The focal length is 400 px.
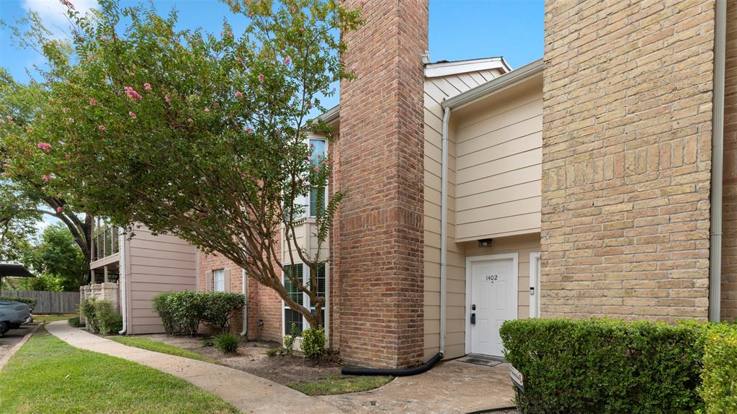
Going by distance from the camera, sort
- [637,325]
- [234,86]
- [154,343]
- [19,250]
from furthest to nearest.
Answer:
[19,250], [154,343], [234,86], [637,325]

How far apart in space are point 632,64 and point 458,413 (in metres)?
4.15

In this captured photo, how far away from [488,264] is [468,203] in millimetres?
1243

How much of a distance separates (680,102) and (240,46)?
5.37 m

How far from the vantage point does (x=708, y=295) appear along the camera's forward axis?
3.41 m

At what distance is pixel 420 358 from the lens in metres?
6.67

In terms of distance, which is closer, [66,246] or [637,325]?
[637,325]

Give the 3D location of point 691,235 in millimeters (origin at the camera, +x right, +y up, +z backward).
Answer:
(2879, -250, -3525)

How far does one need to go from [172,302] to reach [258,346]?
3.44 metres

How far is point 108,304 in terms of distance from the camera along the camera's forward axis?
40.7ft

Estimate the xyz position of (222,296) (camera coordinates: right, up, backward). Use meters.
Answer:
(-3.97, -2.44, -10.80)

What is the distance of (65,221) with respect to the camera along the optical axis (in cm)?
1909

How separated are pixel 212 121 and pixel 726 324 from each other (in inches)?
235

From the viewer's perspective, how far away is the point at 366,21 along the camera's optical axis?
23.6ft

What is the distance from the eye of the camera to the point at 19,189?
47.6ft

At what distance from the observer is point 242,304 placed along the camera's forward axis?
35.8 ft

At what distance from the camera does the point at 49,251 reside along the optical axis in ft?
89.9

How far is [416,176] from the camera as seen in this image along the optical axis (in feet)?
23.0

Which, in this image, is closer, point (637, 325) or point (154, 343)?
point (637, 325)

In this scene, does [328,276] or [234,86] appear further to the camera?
[328,276]

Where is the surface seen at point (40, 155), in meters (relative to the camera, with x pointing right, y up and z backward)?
(-4.47, 0.70, -5.41)

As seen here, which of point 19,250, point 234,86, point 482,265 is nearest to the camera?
point 234,86

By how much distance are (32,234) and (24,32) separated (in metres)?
11.2
